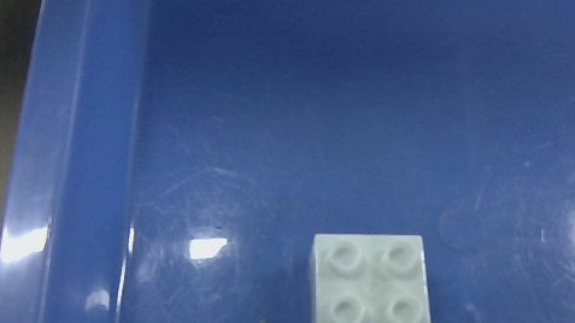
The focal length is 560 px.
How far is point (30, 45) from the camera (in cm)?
20.0
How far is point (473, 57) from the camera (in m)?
0.22
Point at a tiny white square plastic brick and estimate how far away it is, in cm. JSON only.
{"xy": [369, 279], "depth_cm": 15.8}
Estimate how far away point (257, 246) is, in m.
0.18
